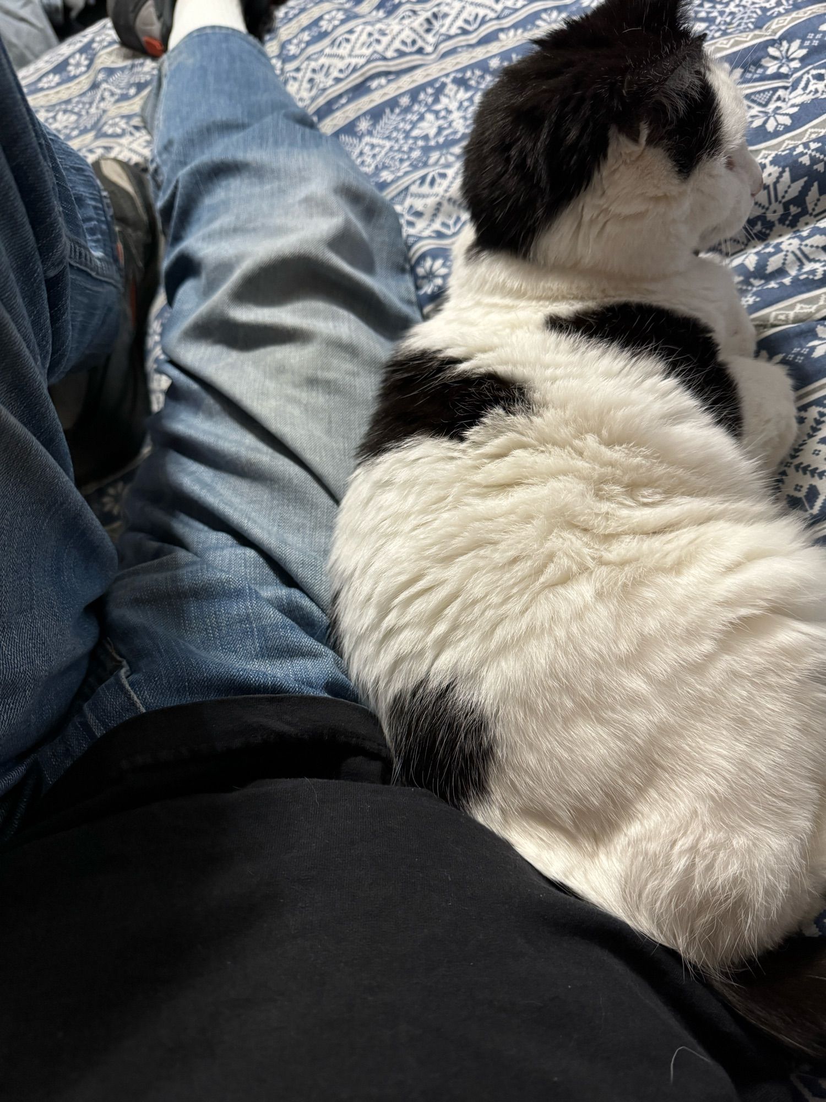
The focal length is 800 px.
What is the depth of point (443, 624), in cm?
38.7
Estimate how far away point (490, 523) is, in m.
0.40
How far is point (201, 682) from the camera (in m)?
0.41
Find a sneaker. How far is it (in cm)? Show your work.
Pixel: (124, 366)
Endpoints: (98, 481), (137, 171)
Apparent span = √((137 − 98)² + (481 − 171)²) = 312 px
Real span ≈ 24.0 cm
Depth = focal length × real span ÷ apparent span = 800 × 24.0 ÷ 312 = 61.5 cm
